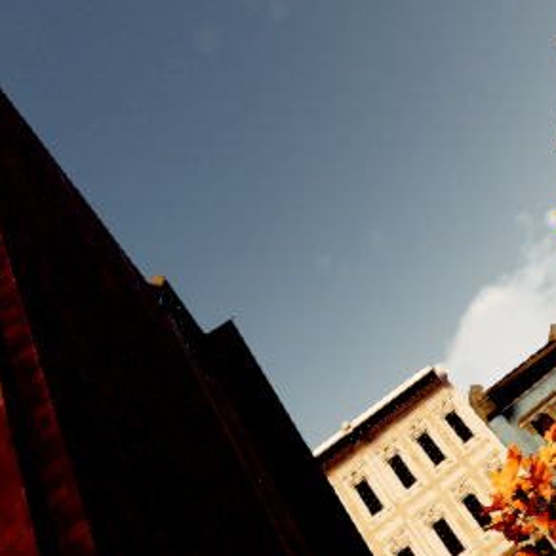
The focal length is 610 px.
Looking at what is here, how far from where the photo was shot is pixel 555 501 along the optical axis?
1028 inches

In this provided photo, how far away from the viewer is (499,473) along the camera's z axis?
25.3 meters

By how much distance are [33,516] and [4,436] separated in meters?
0.46

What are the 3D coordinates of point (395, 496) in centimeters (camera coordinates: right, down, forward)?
(507, 878, 2815)

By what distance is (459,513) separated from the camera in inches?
1070

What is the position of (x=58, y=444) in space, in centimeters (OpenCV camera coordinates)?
(-119, 85, 364)

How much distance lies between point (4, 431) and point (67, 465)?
38cm

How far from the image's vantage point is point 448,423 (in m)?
29.2

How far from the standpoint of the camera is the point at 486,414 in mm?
27981

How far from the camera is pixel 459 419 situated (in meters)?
29.1

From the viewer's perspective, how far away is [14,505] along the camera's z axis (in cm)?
329

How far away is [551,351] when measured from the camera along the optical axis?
28.6 meters

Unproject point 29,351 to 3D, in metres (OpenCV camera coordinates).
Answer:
(-1.52, 0.39, 4.01)

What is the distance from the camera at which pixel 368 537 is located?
2766cm
